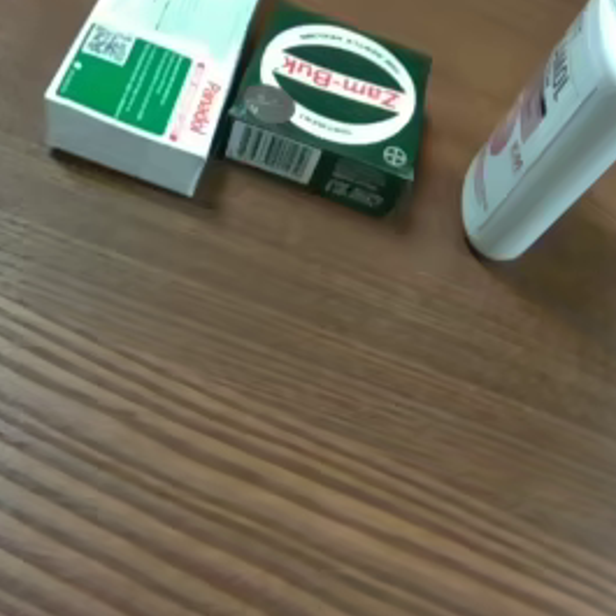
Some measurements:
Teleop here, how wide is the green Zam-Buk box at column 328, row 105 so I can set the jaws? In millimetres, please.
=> The green Zam-Buk box at column 328, row 105 is approximately 63 mm in width.
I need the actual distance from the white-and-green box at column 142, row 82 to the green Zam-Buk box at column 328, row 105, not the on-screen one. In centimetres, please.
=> The real-world distance between the white-and-green box at column 142, row 82 and the green Zam-Buk box at column 328, row 105 is approximately 6.2 cm.
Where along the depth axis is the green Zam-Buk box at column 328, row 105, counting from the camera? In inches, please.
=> The distance between the lens and the green Zam-Buk box at column 328, row 105 is 10.1 in.
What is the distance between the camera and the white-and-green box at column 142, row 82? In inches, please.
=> The z-distance from the camera to the white-and-green box at column 142, row 82 is 9.3 in.
